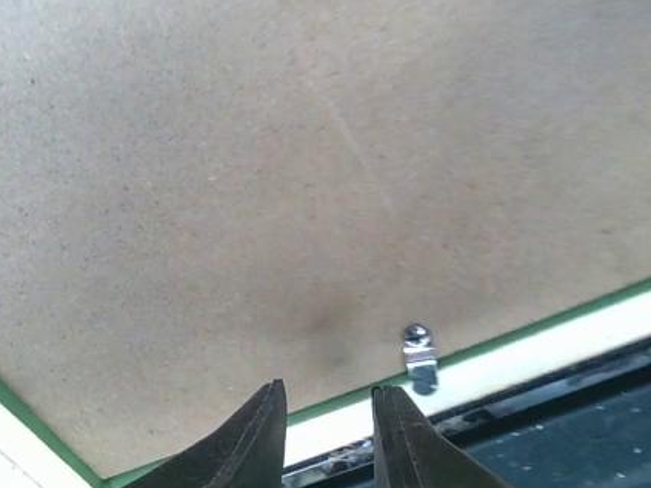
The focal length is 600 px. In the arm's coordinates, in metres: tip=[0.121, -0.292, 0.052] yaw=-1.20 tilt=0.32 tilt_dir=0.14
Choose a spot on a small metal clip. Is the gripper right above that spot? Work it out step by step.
Small metal clip: pixel (419, 356)
Where the gripper would land: (330, 347)
Gap right in the image: about 0.025 m
Gap up in the image: about -0.002 m
Image right, in the arm's axes = (cos(yaw), sin(yaw)) = (cos(-1.20), sin(-1.20)) = (0.362, -0.932)
Image up, in the arm's axes = (-sin(yaw), cos(yaw)) = (0.932, 0.362)
Move = gap right * image right + gap up * image up = 0.025 * (0.362, -0.932) + (-0.002) * (0.932, 0.362) = (0.007, -0.024) m
Goal = tip + move = (0.121, -0.292) + (0.007, -0.024) = (0.128, -0.316) m
Distance to move = sqrt(0.007^2 + (-0.024)^2) = 0.025 m
Lined up (within 0.02 m)? 0.025 >= 0.02, so no
